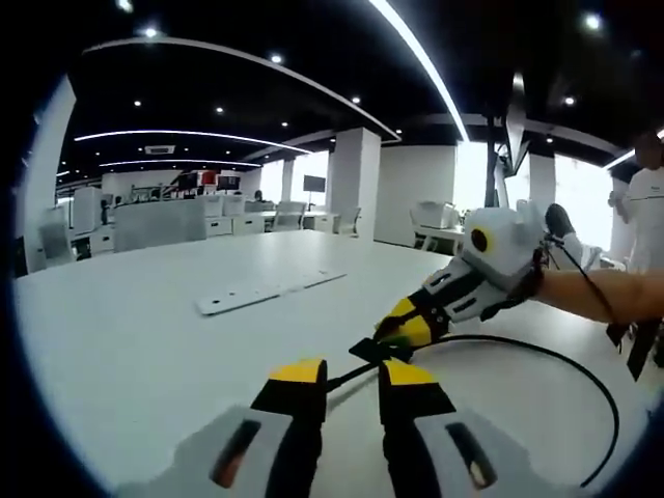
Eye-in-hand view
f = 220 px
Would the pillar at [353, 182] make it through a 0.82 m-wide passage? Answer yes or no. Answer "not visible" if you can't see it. No.
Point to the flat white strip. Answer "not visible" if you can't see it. [269, 291]
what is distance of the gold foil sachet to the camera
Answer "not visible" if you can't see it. not visible
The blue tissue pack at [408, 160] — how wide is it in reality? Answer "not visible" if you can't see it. not visible
